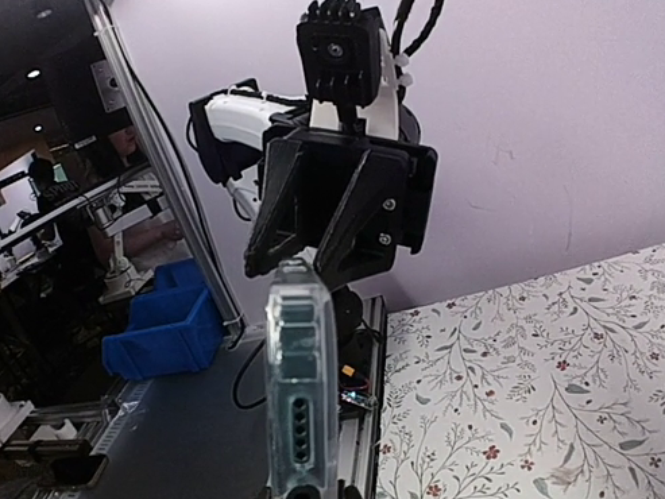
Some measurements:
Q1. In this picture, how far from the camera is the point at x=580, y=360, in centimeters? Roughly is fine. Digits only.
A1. 53

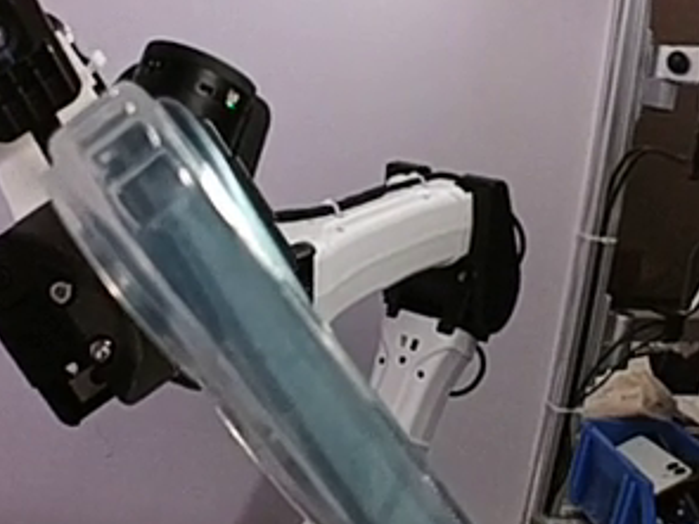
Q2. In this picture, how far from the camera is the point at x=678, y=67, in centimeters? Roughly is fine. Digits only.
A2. 74

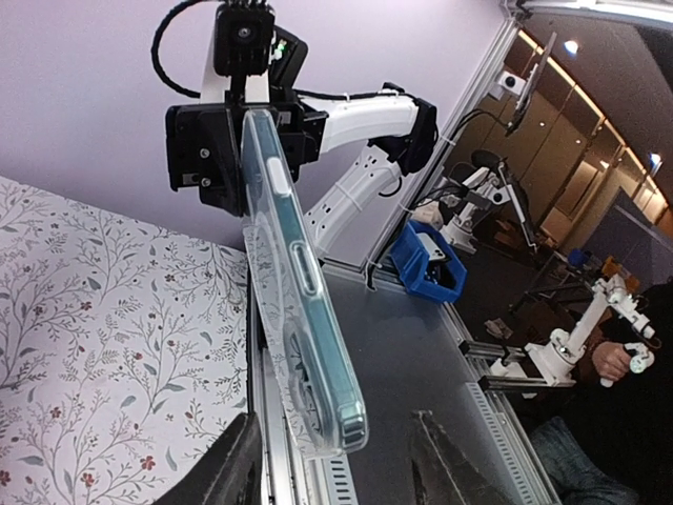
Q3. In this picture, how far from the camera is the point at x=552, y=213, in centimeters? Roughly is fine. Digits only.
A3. 411

